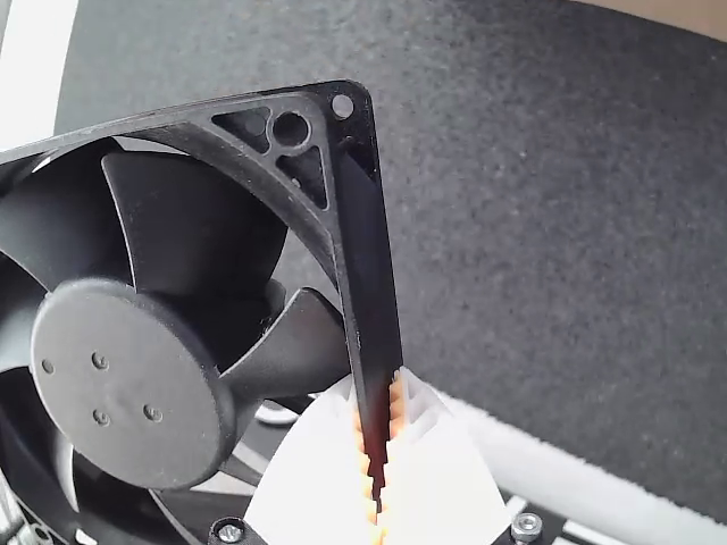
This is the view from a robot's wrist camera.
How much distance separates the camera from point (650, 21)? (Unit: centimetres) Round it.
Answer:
23
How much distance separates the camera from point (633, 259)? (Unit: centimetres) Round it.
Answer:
26
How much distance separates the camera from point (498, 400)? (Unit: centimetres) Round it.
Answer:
31
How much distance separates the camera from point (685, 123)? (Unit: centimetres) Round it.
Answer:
24
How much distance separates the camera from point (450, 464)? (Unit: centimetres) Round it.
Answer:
11
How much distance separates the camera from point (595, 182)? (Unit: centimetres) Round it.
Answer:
27
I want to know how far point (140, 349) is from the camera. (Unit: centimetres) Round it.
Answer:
13
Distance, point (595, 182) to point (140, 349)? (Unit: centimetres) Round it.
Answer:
21
